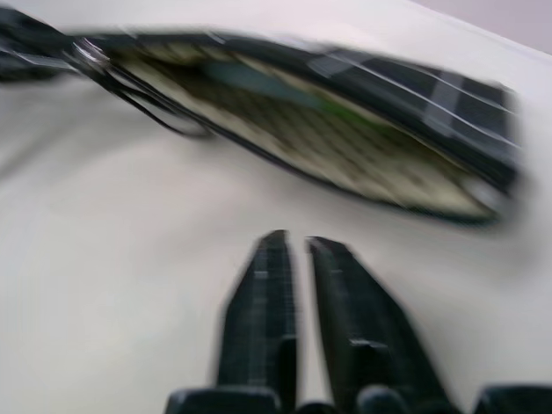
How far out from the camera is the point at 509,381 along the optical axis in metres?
0.127

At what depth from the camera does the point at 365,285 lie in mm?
73

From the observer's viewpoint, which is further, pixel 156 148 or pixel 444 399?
pixel 156 148

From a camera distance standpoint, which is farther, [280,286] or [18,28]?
[18,28]

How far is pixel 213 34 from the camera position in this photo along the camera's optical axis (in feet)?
0.480

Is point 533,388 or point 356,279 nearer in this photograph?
point 533,388

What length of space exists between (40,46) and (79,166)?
66 millimetres

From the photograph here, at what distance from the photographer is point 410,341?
63 mm

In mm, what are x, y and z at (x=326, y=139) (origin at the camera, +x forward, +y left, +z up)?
(151, -22, 30)

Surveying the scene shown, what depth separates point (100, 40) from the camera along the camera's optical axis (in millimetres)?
163

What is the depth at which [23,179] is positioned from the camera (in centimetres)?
20.3

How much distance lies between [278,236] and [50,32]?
0.577ft

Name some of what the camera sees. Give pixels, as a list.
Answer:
- highlighter (258, 78)

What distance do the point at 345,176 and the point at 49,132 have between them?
0.194 metres

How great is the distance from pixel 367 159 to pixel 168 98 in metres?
0.100

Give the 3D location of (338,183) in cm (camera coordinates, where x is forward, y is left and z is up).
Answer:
(15.0, -2.7, 1.0)

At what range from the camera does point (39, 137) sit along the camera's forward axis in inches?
8.63

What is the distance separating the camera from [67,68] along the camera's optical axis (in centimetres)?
17.9
